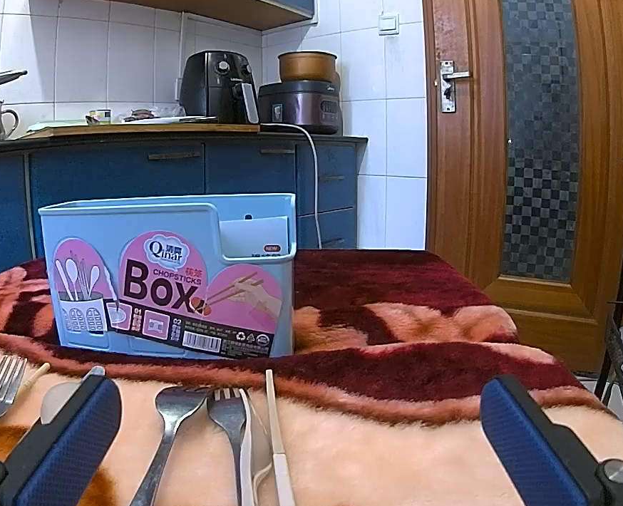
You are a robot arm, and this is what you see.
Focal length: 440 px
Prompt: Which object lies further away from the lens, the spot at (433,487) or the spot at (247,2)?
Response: The spot at (247,2)

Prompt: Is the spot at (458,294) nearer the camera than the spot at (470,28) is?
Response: Yes

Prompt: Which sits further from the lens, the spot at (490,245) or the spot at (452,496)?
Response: The spot at (490,245)

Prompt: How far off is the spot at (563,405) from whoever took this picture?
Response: 21.0 cm

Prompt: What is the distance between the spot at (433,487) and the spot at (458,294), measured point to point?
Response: 27.0 cm

